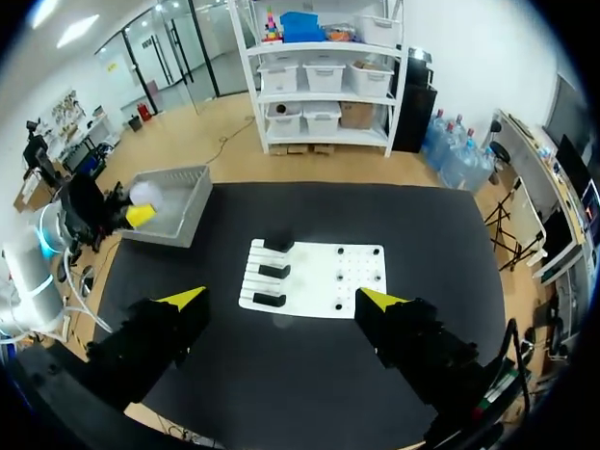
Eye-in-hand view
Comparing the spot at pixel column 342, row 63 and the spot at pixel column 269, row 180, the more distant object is the spot at pixel column 269, row 180.
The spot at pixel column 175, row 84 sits 2.58 meters from the camera.
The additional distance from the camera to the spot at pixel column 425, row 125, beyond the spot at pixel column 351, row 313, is 1.06 meters.
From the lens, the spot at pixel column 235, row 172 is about 1.73 meters away.
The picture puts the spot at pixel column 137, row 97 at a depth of 2.56 meters.
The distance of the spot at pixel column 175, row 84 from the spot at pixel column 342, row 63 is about 3.31 meters.
